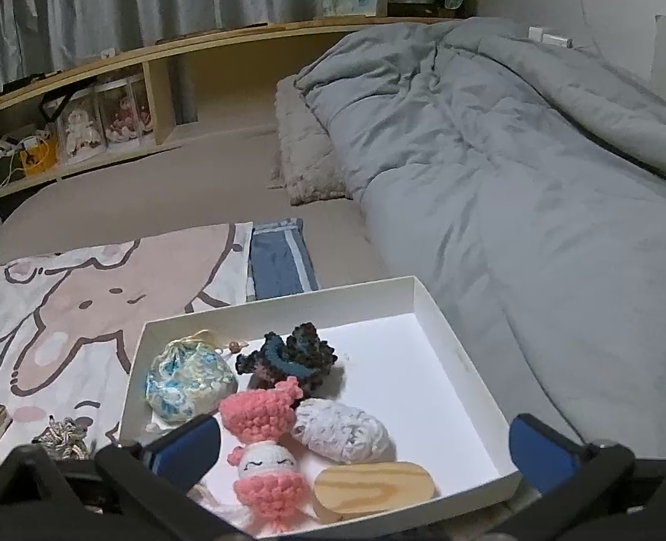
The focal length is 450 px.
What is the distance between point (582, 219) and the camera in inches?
15.30

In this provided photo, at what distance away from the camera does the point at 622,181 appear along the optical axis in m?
0.466

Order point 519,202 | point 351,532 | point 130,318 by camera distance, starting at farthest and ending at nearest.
point 130,318, point 519,202, point 351,532

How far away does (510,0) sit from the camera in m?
1.077

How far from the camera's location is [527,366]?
349 mm

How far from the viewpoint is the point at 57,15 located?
1.111 metres

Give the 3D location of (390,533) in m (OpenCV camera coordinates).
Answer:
(0.039, 0.191, 0.284)

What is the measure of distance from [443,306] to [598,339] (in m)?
0.197

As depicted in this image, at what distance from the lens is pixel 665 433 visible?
20.6cm

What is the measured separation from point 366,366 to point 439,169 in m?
0.326

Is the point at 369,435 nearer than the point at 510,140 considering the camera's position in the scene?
Yes

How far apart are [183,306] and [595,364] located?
1.581ft

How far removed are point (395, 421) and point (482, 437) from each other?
0.267 ft

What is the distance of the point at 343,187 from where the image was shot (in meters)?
0.862

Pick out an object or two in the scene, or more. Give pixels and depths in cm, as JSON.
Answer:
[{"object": "white shallow box", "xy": [455, 347], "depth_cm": 40.8}, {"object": "pink crochet doll", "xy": [266, 446], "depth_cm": 31.9}, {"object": "blue-yellow pouch", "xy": [188, 386], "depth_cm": 40.8}, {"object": "silver tassel", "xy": [65, 437], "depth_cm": 35.2}, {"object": "folded blue cloth", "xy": [278, 257], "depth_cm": 64.4}]

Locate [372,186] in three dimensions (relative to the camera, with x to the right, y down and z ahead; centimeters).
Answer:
(5.9, -13.0, 68.0)

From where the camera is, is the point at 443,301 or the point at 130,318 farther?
the point at 130,318

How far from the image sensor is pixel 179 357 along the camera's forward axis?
45.1 cm
